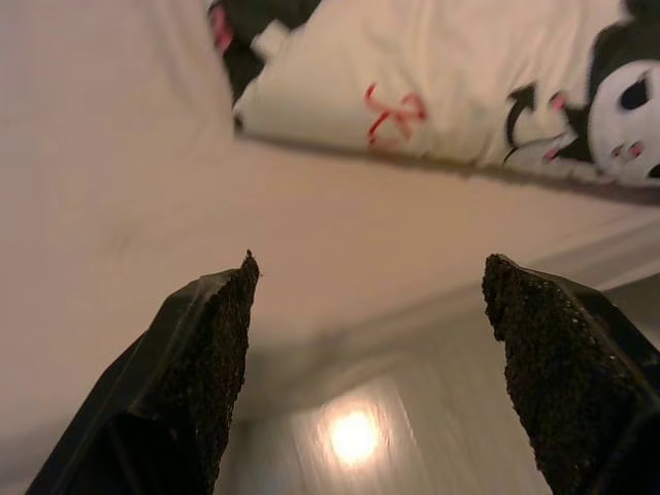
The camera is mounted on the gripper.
If you stretched a string from the point at (144,186) straight to the point at (167,122), how long would it be?
0.061 meters.
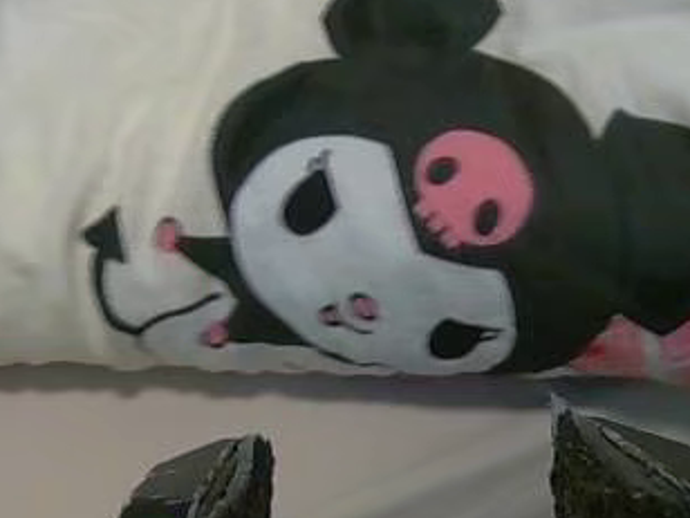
If you stretched a string from the point at (583,366) straight to the point at (332,202), how long would it be?
0.103 meters.
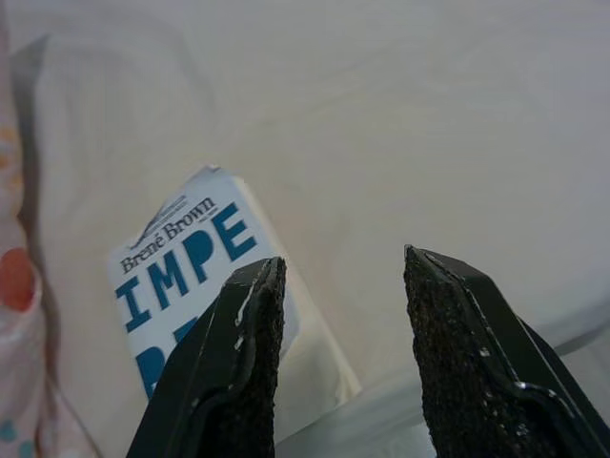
If you stretched a string from the point at (100,213) straight to the point at (495,186), how long would it be?
0.336 meters.
